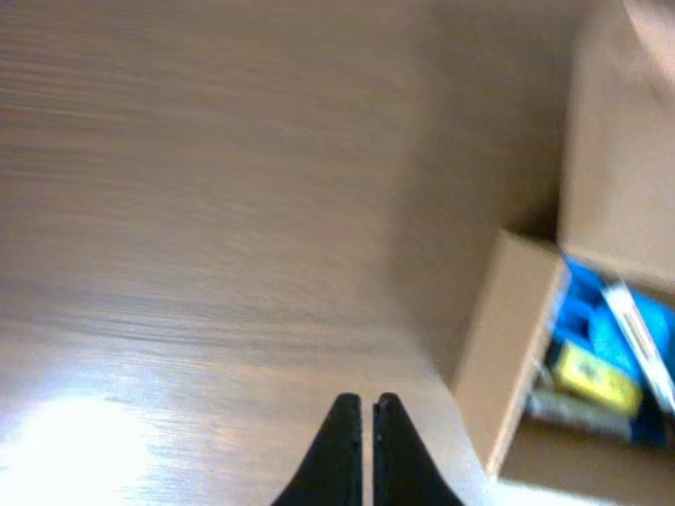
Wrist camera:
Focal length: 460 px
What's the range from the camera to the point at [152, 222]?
About 34.0 cm.

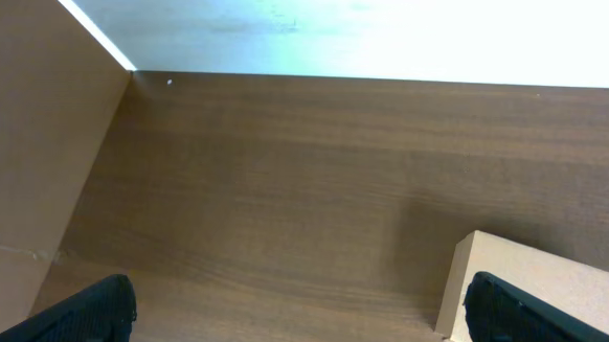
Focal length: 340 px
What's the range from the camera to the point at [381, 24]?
About 54.3 cm.

